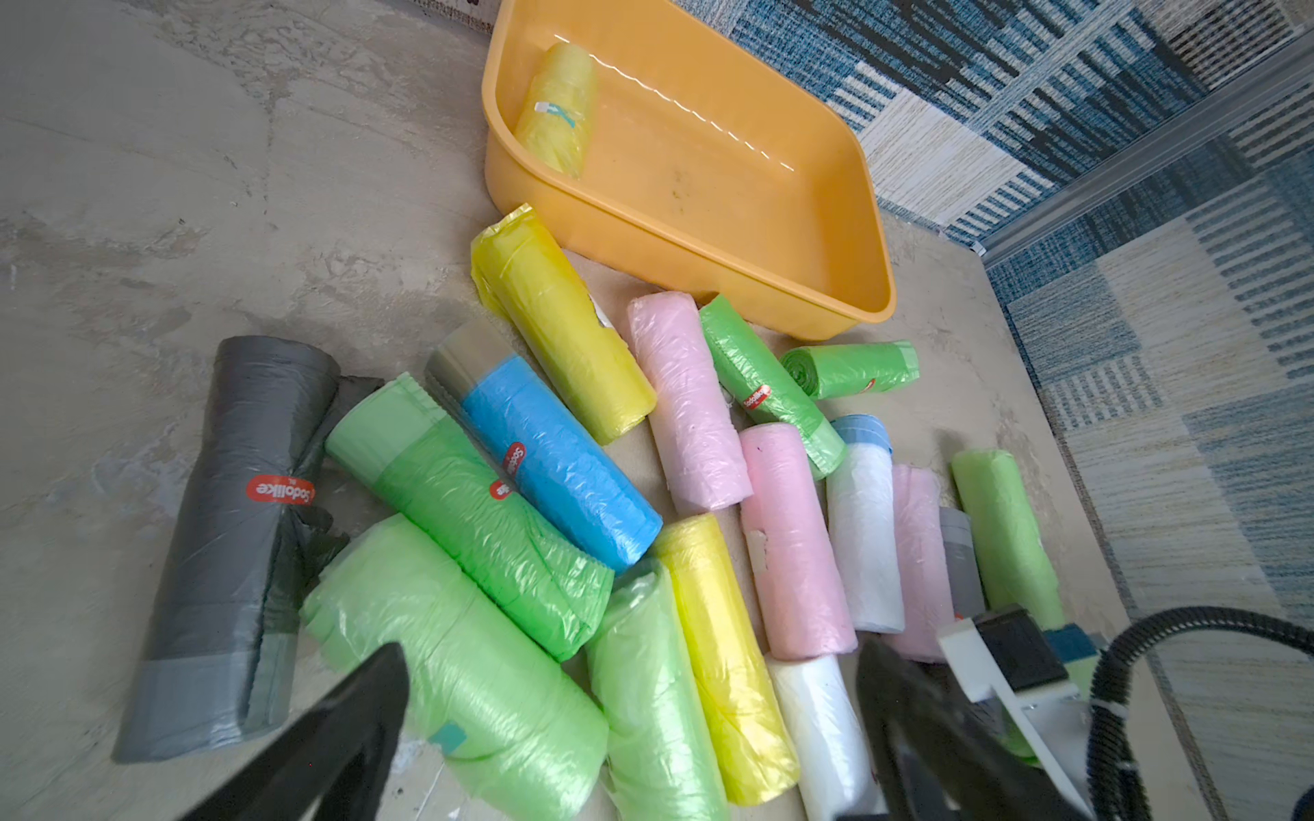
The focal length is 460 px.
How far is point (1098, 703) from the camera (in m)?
0.21
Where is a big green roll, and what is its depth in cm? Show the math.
Pixel: (664, 774)
Edges: (603, 711), (697, 687)
Span in pixels = √((697 − 603)² + (711 − 687)²) = 97 px
Actual span ≈ 4.5 cm
Distance = focal length × actual span ÷ span in pixels = 460 × 4.5 ÷ 97 = 21.3 cm
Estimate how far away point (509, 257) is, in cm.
26.3
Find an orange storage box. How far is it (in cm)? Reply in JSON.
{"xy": [723, 198], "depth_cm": 43.5}
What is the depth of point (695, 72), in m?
0.42
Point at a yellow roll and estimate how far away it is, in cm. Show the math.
Pixel: (527, 280)
Edges: (488, 228), (627, 430)
Span in pixels = √((627 − 488)² + (430 − 228)²) = 245 px
Actual span ≈ 13.5 cm
Distance = focal length × actual span ÷ span in pixels = 460 × 13.5 ÷ 245 = 25.3 cm
